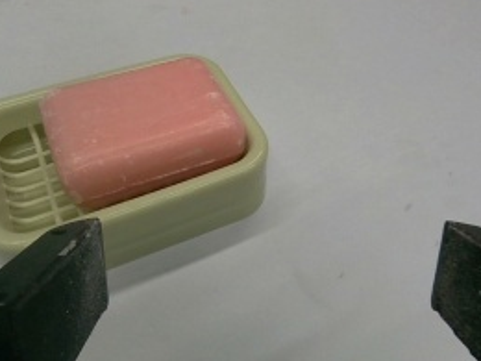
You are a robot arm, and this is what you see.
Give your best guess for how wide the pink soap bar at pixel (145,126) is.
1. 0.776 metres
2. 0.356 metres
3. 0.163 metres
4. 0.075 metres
4
